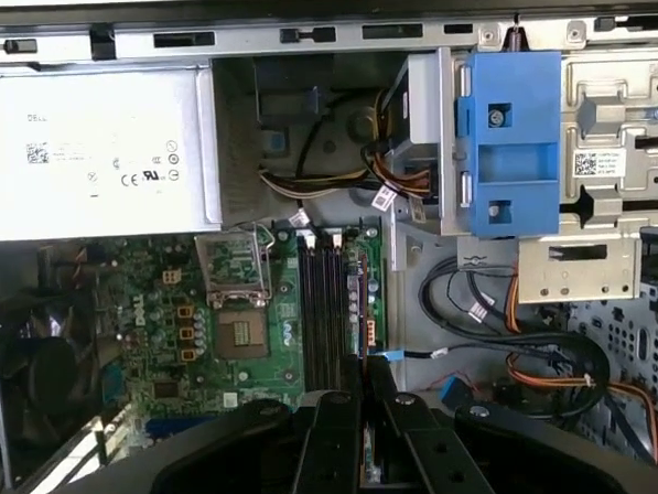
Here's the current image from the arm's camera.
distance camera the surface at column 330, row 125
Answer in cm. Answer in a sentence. The camera sees the surface at column 330, row 125 at a depth of 35.4 centimeters.
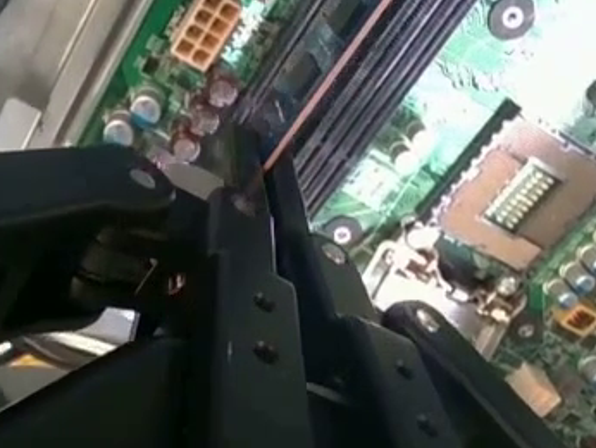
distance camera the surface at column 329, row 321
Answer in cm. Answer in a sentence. The camera sees the surface at column 329, row 321 at a depth of 10.5 centimeters.
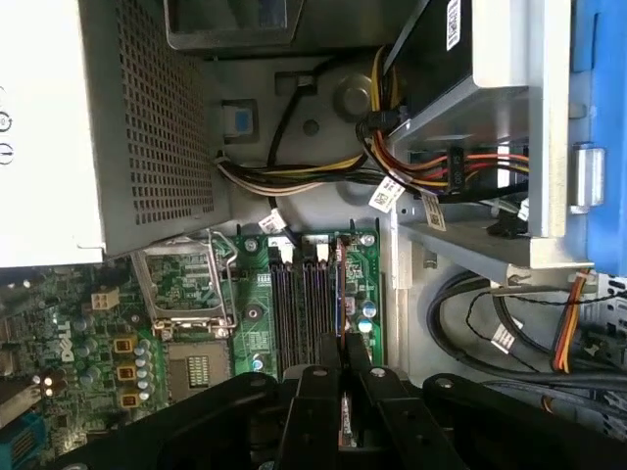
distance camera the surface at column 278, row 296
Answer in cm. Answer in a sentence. The camera sees the surface at column 278, row 296 at a depth of 23.9 centimeters.
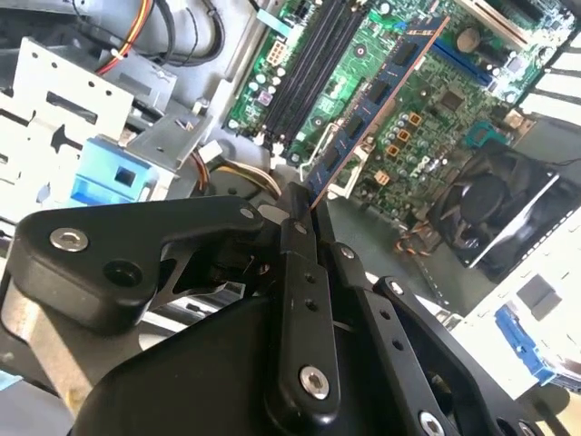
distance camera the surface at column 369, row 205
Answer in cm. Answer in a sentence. The camera sees the surface at column 369, row 205 at a depth of 40.7 centimeters.
